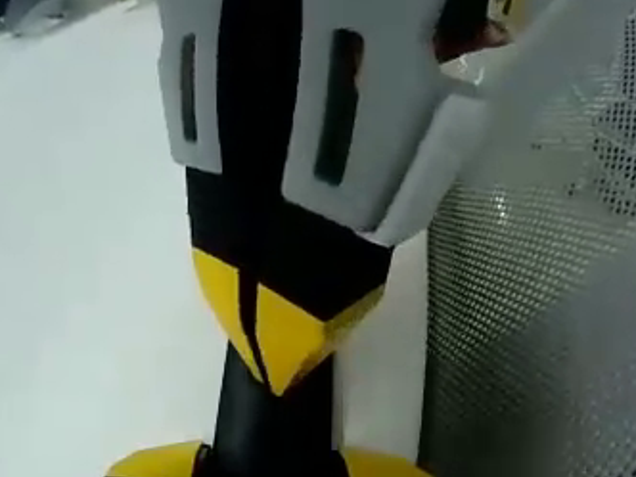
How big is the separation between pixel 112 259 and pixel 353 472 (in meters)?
0.135

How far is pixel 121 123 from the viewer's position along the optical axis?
0.785 ft

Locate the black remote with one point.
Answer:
[267, 472]

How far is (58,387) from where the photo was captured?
119 millimetres

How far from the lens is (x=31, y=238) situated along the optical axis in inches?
6.41

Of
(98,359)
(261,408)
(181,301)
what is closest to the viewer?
(261,408)

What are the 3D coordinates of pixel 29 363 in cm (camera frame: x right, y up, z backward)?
(-11.0, -4.9, -12.2)

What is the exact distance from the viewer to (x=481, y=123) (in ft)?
0.214

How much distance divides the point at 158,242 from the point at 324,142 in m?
0.126

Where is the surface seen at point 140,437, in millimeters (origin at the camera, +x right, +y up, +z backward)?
(-58, -67, -114)

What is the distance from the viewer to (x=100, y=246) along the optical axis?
6.57 inches

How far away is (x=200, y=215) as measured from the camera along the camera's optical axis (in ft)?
0.352

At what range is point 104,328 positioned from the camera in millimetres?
140

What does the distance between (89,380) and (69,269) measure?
57 mm

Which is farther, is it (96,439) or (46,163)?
(46,163)

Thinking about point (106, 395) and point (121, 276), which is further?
point (121, 276)

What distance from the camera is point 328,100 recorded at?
0.069 m

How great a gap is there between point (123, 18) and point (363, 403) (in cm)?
50.3
